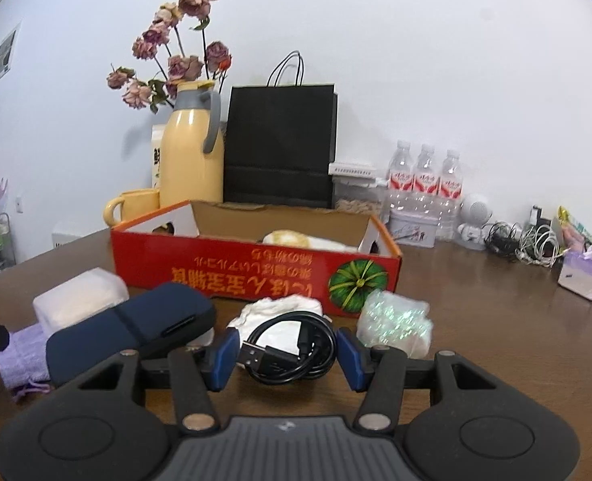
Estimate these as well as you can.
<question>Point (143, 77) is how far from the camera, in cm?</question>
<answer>78.6 centimetres</answer>
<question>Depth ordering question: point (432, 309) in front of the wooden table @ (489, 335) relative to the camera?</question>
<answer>no</answer>
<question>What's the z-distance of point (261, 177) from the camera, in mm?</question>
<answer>674 millimetres</answer>
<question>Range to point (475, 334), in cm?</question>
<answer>27.7 centimetres</answer>
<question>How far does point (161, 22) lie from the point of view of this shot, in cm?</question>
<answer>49.5 centimetres</answer>
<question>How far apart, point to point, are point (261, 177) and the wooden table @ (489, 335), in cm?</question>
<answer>55.5 centimetres</answer>
